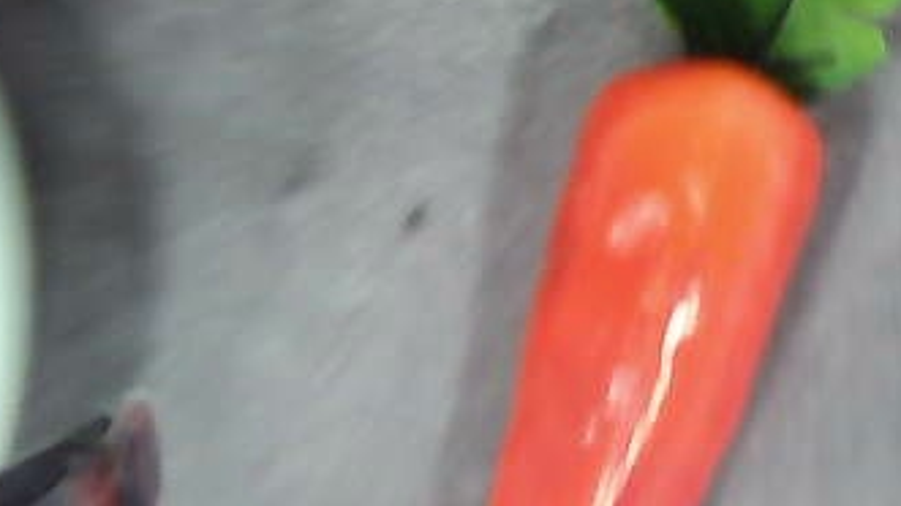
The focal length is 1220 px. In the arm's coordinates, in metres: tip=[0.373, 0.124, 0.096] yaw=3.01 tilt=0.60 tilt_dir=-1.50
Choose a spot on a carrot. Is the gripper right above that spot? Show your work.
Carrot: at (638, 371)
Where the gripper would land: (630, 446)
Error right in the image ≈ 0.002 m
Error up in the image ≈ 0.011 m
Image right, in the arm's axes = (cos(yaw), sin(yaw)) = (cos(3.01), sin(3.01)) = (-0.991, 0.131)
Image up, in the arm's axes = (-sin(yaw), cos(yaw)) = (-0.131, -0.991)
Move = error right × image right + error up × image up = 0.002 × (-0.991, 0.131) + 0.011 × (-0.131, -0.991) = (-0.003, -0.011) m
Goal = tip + move = (0.373, 0.124) + (-0.003, -0.011) = (0.370, 0.113) m
Length of the move = √((-0.003)² + (-0.011)²) = 0.011 m
Lined up (within 0.02 m)? 0.011 < 0.02, so yes
